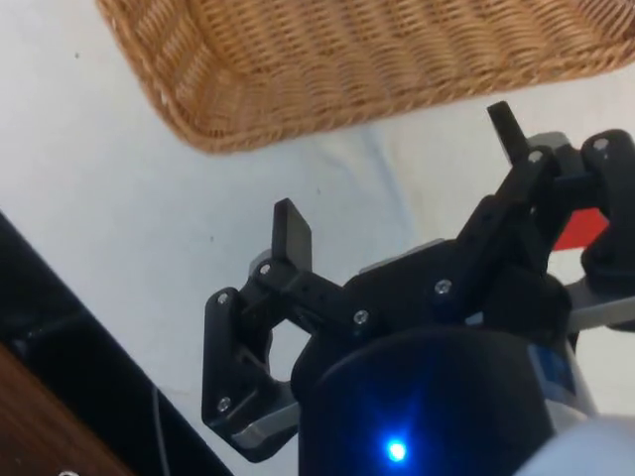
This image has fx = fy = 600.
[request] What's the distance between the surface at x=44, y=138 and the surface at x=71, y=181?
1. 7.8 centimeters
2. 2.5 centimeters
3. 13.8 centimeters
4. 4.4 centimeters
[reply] 4
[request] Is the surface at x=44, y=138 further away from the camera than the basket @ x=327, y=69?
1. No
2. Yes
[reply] 2
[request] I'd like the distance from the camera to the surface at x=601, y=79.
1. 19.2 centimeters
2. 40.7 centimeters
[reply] 2
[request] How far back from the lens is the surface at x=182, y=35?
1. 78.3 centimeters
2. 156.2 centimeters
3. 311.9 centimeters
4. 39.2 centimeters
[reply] 4
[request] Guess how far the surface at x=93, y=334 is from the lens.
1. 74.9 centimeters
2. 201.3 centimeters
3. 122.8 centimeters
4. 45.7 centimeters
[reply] 1
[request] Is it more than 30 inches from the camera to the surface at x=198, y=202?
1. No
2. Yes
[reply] 1
